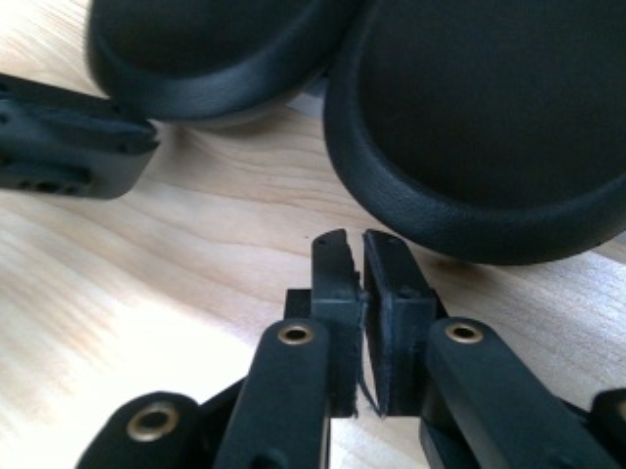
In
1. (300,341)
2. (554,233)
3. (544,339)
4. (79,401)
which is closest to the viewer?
(300,341)

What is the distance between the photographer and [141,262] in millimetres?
151

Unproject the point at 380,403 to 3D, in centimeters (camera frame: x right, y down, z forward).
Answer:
(1.3, 3.2, 8.0)

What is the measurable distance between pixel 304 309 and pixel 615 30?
0.10m

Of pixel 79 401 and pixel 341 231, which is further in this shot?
pixel 79 401

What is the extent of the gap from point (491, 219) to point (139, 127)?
0.10 meters

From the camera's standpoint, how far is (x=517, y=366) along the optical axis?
6.1 centimetres

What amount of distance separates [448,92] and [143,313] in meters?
0.12

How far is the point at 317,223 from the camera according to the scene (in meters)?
0.14

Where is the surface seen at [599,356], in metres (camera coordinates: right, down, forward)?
(0.078, 0.033, 0.113)

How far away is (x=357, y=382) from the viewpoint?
76 mm

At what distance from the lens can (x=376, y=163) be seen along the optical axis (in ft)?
0.32

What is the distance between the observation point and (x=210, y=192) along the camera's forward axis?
0.503 feet

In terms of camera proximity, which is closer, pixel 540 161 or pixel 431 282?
pixel 540 161

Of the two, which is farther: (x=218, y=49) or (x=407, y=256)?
(x=218, y=49)

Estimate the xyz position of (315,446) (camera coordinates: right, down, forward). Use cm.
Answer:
(0.0, 2.5, 4.9)

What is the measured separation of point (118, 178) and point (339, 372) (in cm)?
9.2

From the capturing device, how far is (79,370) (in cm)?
14.4

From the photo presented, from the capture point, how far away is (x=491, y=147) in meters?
0.10

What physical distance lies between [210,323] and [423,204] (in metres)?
0.08

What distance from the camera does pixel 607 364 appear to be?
0.367 feet

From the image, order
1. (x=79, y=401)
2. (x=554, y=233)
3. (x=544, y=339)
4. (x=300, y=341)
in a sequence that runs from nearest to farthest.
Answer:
(x=300, y=341) < (x=554, y=233) < (x=544, y=339) < (x=79, y=401)
